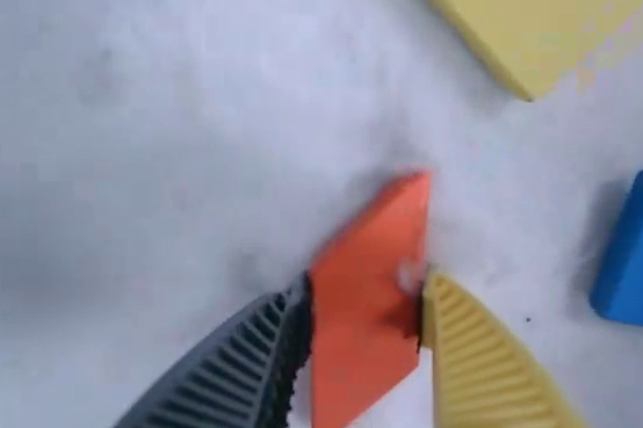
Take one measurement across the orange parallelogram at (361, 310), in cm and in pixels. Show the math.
Real size ≈ 2.3 cm
Edges: (313, 307), (419, 314)
Size in pixels = sqrt((419 - 313)^2 + (314 - 307)^2) = 106 px
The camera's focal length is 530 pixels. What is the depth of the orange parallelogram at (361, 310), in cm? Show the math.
Depth = focal length * real size / size in pixels = 530 * 2.3 / 106 = 11.5 cm
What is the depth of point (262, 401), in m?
0.092
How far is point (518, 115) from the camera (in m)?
0.102
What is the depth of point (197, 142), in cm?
10.4
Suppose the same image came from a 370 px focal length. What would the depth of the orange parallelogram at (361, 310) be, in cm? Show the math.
Depth = focal length * real size / size in pixels = 370 * 2.3 / 106 = 8.0 cm
